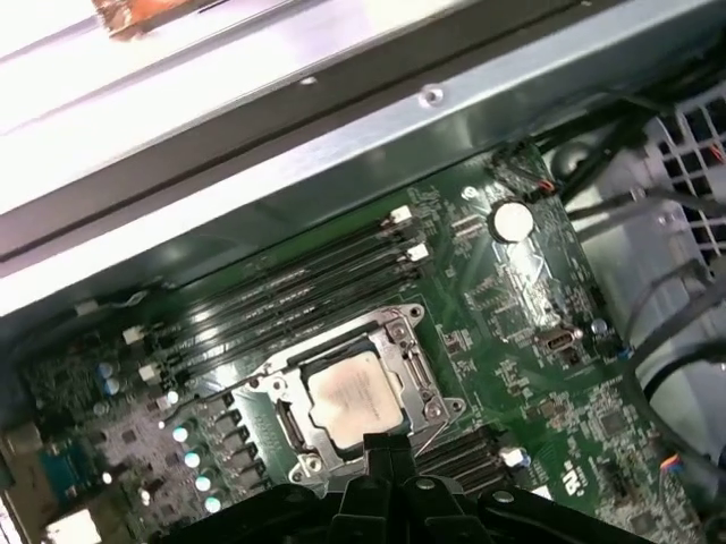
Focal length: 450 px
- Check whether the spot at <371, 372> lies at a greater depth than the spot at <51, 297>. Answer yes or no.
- yes
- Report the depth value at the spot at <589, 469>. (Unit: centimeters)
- 24.3 centimeters
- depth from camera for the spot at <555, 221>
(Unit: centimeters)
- 24.0 centimeters
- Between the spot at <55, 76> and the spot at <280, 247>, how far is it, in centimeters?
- 17.2 centimeters
